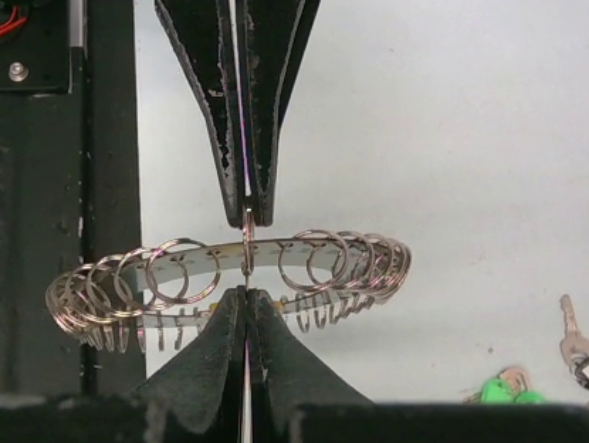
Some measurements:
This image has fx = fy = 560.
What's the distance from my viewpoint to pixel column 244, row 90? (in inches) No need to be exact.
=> The camera is 5 in from pixel column 244, row 90.
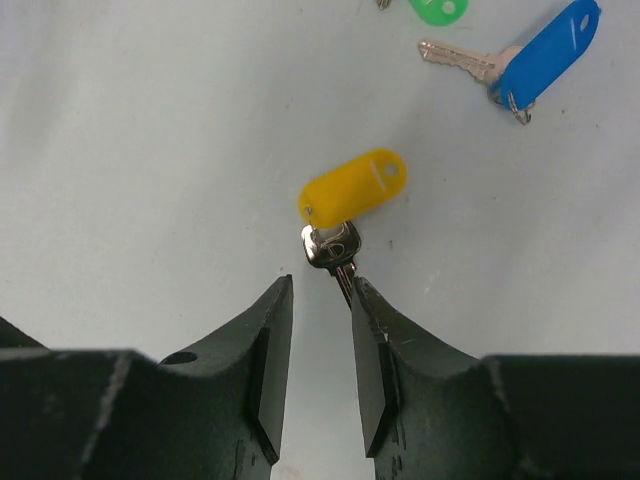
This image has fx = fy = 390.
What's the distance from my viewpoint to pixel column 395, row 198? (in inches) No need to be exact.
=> The camera is 7 in from pixel column 395, row 198.
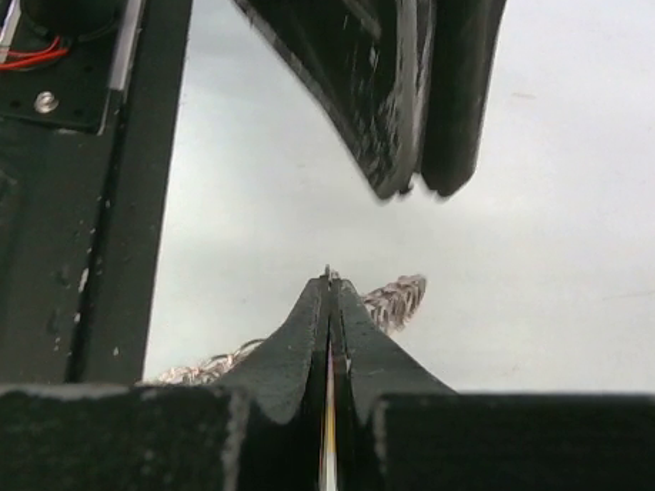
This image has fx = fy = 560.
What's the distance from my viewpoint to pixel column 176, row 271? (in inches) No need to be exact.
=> The camera is 15 in from pixel column 176, row 271.
